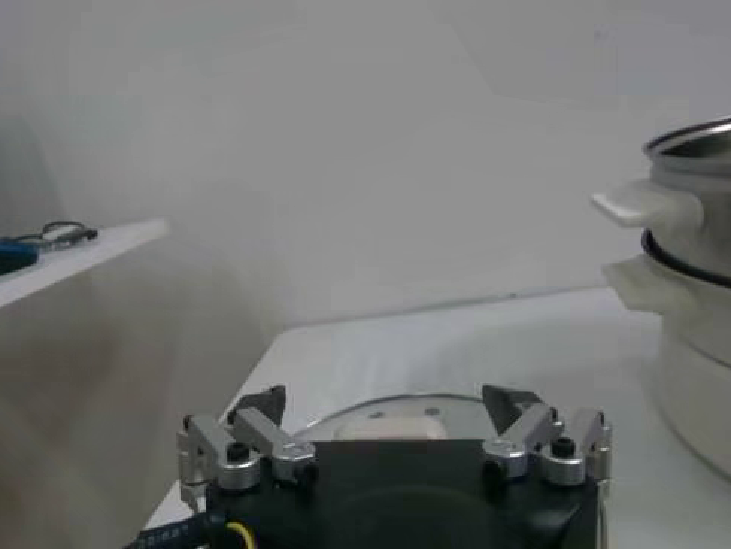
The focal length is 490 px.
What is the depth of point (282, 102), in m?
0.669
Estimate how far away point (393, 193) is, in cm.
68.4
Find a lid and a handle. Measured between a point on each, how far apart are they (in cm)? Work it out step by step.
Lid: pixel (460, 411), depth ≈ 46.6 cm
Handle: pixel (642, 205), depth ≈ 30.9 cm
Gap across the image ≈ 19.1 cm
Depth gap = 46.6 - 30.9 = 15.7 cm
Total distance = √(gap across the image² + depth gap²) = √(19.1² + 15.7²) = 24.7 cm
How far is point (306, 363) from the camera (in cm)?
63.4
